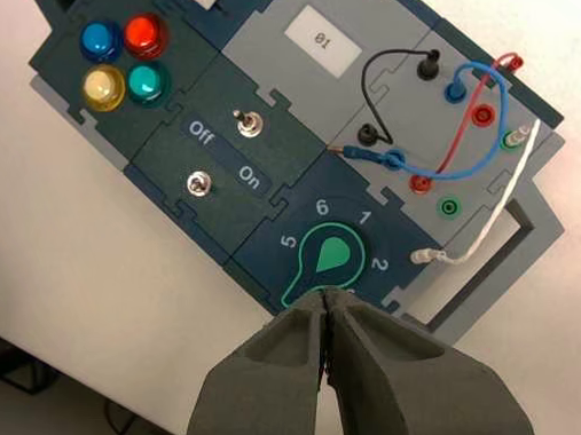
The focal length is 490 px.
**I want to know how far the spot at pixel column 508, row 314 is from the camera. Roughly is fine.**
38 centimeters.

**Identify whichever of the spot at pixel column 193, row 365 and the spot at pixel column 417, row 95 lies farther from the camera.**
That would be the spot at pixel column 193, row 365.

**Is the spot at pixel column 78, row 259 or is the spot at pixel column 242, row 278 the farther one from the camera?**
The farther one is the spot at pixel column 78, row 259.

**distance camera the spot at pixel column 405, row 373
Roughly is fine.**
That's 9 centimeters.

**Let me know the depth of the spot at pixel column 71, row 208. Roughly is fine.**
Maybe 45 centimeters.

